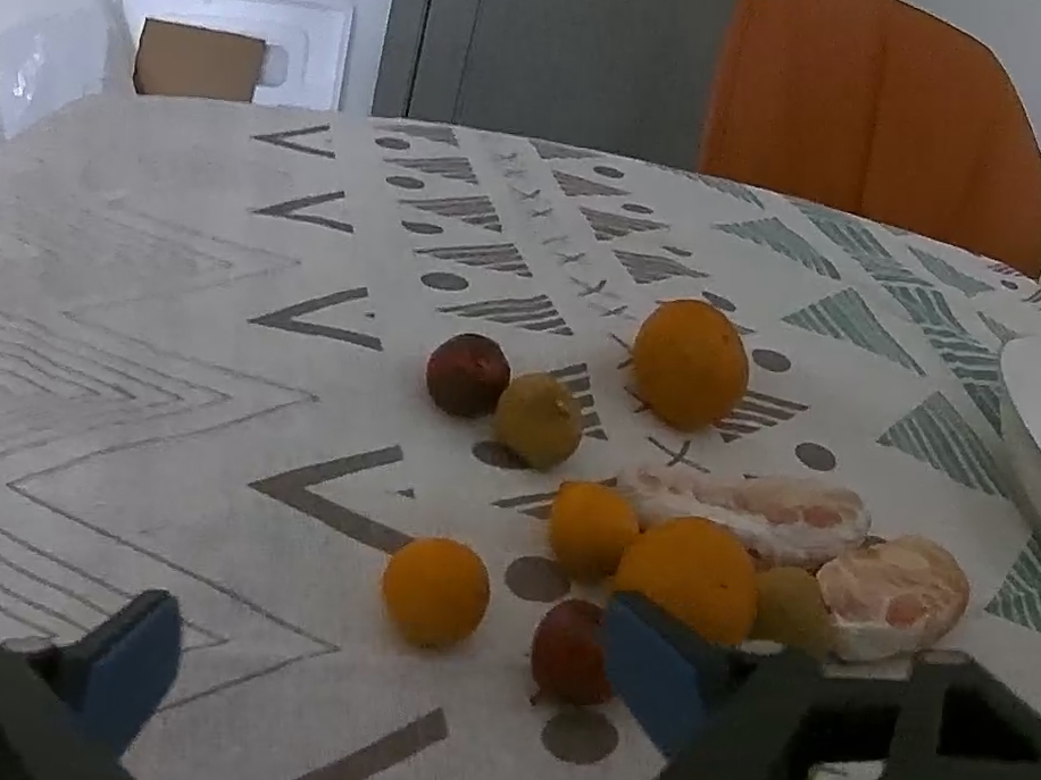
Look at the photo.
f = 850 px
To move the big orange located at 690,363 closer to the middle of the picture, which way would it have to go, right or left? Left
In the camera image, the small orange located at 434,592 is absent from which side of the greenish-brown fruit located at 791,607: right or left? Right
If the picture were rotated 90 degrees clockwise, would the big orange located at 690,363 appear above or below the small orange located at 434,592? Below
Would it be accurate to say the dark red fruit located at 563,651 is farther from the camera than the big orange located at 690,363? No
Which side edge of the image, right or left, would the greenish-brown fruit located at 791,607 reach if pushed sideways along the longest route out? Left
